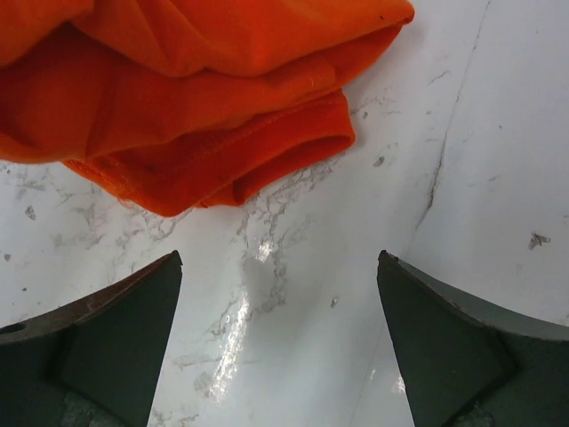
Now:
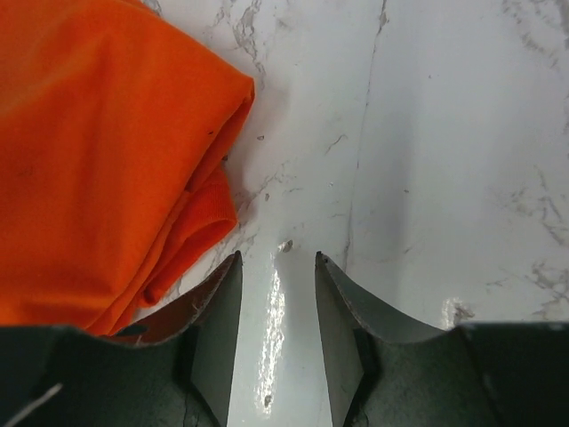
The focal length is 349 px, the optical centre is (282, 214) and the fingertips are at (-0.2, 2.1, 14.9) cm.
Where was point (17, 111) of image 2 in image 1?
out of view
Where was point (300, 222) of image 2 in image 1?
[394, 142]
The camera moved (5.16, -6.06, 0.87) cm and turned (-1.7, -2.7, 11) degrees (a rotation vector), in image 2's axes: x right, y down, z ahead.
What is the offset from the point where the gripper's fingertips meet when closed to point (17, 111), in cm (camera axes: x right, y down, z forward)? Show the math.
In image 1: out of view, so can't triangulate
Estimated depth ≈ 16.6 cm
Right of the camera ≈ -12.8 cm
Down from the camera ≈ -5.0 cm
Offset = (right, down, depth) - fingertips = (-12.8, -5.0, 16.6) - (-0.2, 2.1, 14.9) = (-12.6, -7.1, 1.7) cm
Between the fingers? no
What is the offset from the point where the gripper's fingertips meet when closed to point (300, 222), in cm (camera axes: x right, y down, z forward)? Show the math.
In image 1: (394, 142)
Lens distortion: small
With the camera's turn undone = (394, 142) rotated by (1.7, 2.7, -11) degrees = (396, 108)
Disparity in y = 108 - 222 = -114 px
Pixels from centre = 108 - 214 = -106 px
Depth = (focal length * move down - pixels from centre * move ahead) / disparity = (349 * (-6.06) - (-106) * 0.87) / (-114) = (-2114.94 - (-92.22)) / (-114) = -2022.72 / (-114) = 17.7 cm
Right of the camera = (x - centre x) * depth / focal length = (300 - 282) * 17.7 / 349 = 0.9 cm
Down from the camera = (y - centre y) * depth / focal length = (222 - 214) * 17.7 / 349 = 0.4 cm
Offset = (right, down, depth) - fingertips = (0.9, 0.4, 17.7) - (-0.2, 2.1, 14.9) = (1.1, -1.7, 2.8) cm
Between the fingers? no
